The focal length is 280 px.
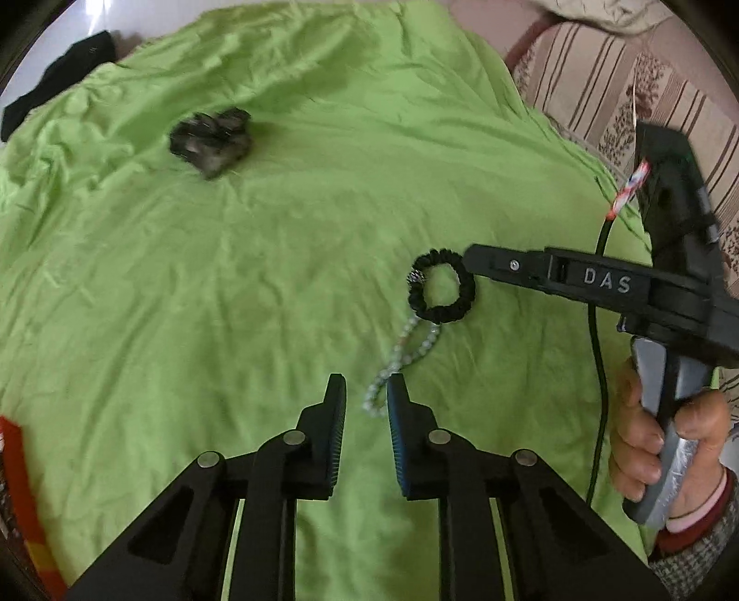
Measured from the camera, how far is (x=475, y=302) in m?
0.190

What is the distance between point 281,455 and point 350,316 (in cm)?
11.9

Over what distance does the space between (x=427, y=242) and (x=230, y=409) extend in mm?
181

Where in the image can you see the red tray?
(19,499)

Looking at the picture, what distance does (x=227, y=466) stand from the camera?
0.200 ft

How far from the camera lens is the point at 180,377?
0.451ft

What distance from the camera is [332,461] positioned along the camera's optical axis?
0.230 ft

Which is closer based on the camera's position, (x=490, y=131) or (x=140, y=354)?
(x=140, y=354)

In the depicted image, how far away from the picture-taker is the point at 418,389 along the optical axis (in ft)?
0.511

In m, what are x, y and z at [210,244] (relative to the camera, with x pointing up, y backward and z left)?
(0.050, -0.191, 0.120)

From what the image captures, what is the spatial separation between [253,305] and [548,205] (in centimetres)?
30.9

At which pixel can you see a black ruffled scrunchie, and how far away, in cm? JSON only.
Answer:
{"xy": [441, 291], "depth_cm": 19.3}

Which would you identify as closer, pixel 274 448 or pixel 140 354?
pixel 274 448

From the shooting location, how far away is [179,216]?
20.5 centimetres

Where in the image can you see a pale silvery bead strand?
(400, 365)

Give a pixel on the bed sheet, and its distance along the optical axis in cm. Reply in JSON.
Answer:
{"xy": [277, 278], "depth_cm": 18.4}

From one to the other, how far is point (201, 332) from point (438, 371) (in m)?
0.147

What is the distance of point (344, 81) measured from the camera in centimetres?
30.5

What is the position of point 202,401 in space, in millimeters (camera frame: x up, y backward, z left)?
(-51, -134, 92)

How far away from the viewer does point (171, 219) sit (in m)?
0.202

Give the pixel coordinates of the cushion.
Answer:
(601,88)

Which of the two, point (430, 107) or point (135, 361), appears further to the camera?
point (430, 107)
